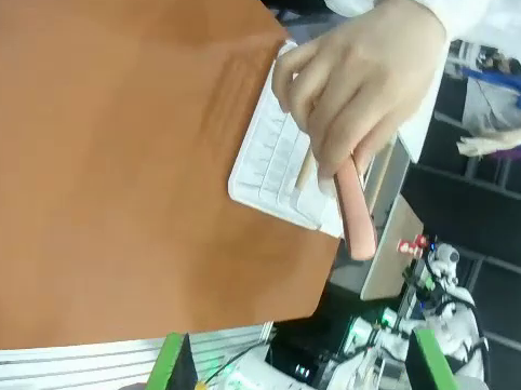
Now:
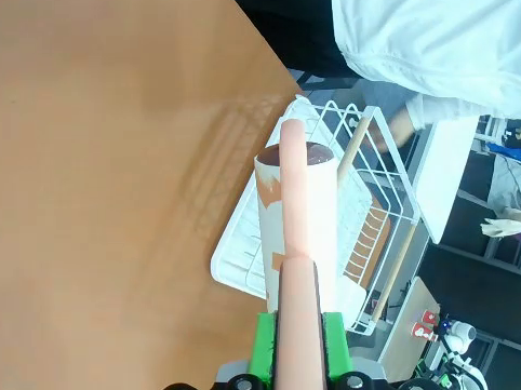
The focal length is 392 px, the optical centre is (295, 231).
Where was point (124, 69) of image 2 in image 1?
[155, 34]
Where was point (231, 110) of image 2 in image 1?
[236, 58]
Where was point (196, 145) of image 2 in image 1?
[211, 88]
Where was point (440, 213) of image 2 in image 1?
[417, 134]
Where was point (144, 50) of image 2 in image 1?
[168, 17]
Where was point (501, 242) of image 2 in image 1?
[480, 162]
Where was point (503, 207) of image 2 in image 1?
[477, 128]
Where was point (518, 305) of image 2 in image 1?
[500, 223]
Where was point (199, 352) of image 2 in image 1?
[221, 262]
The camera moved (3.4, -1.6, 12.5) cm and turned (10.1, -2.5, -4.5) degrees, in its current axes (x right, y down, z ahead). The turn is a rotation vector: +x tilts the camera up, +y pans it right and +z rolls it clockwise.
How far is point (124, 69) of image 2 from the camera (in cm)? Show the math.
In image 1: (155, 34)
Lens distortion: too large to triangulate
Estimated depth ≈ 35.4 cm
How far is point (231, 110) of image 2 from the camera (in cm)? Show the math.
In image 1: (236, 58)
Lens distortion: too large to triangulate
Estimated depth ≈ 49.7 cm
